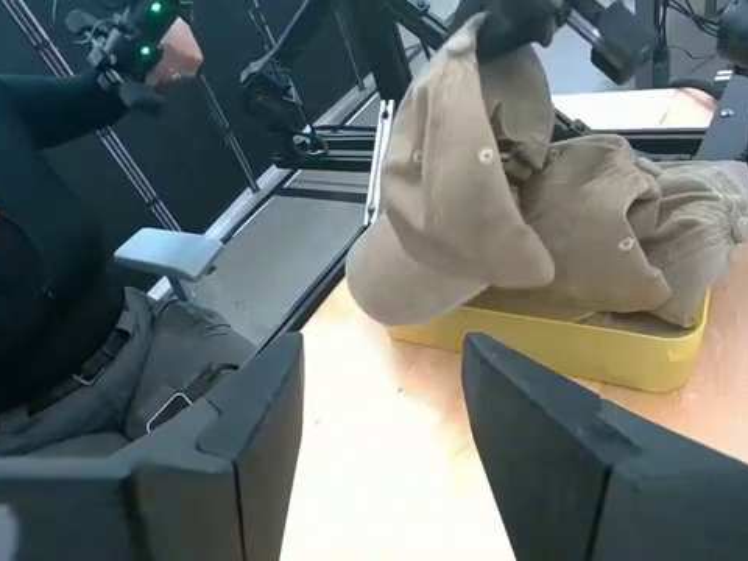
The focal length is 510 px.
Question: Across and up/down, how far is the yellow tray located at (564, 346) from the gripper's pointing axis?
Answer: 15.6 centimeters to the right / 11.5 centimeters down

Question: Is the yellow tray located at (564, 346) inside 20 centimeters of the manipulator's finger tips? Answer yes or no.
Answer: No

